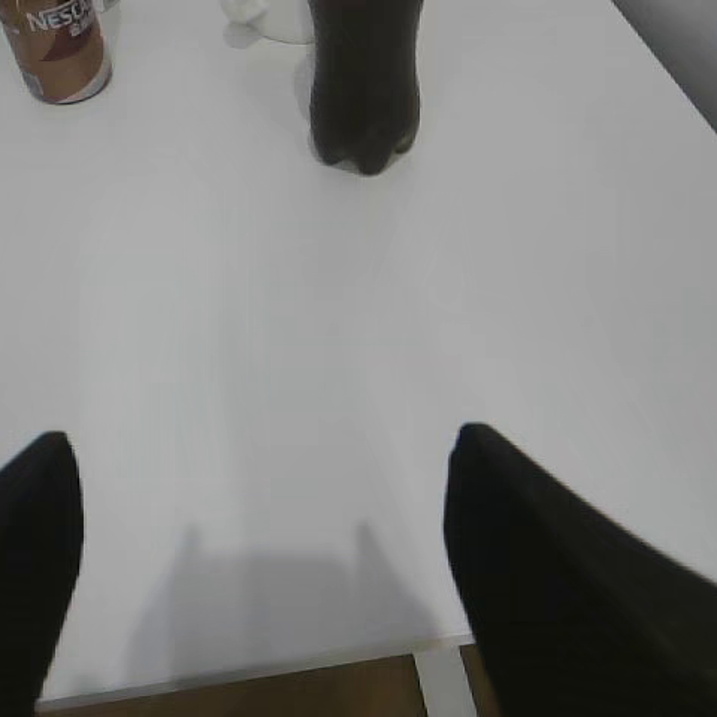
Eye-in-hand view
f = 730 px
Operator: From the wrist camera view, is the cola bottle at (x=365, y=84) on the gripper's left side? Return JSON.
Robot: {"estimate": false}
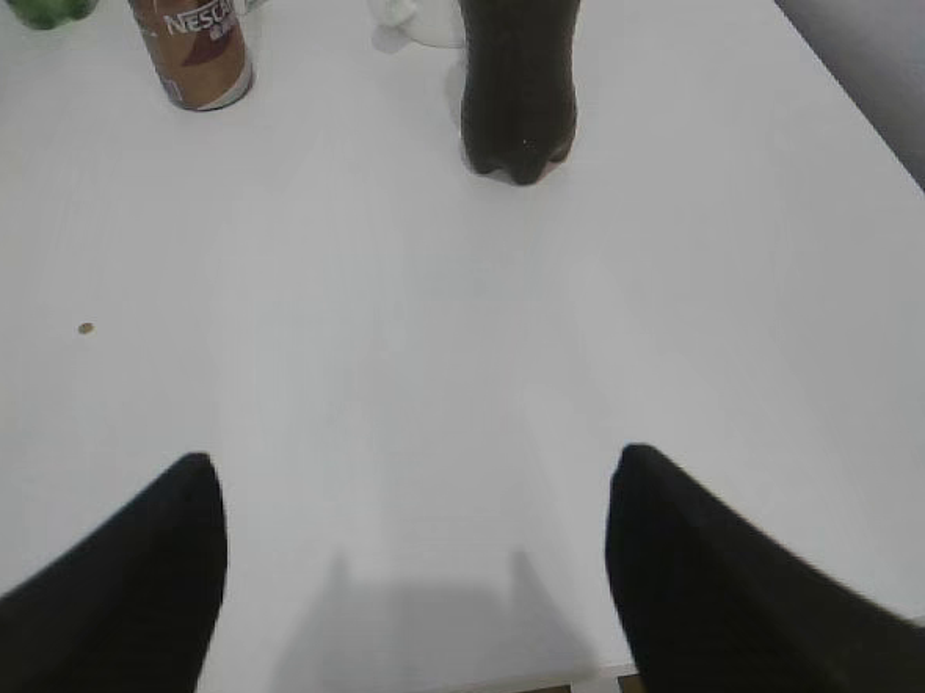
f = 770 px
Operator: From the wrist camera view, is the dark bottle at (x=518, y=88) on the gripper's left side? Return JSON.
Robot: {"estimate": false}
